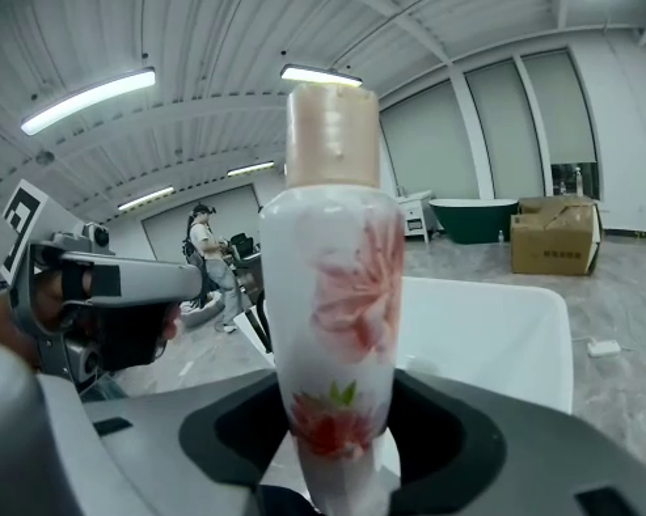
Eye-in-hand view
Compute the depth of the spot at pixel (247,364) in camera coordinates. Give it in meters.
1.627 m.
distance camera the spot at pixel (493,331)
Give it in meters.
0.636 m.
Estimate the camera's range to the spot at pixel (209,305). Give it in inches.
118.1 in.
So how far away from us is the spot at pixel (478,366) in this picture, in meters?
0.679 m.
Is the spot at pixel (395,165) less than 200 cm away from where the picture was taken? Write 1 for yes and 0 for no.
0
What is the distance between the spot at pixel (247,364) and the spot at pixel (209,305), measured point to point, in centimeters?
182.0 cm.
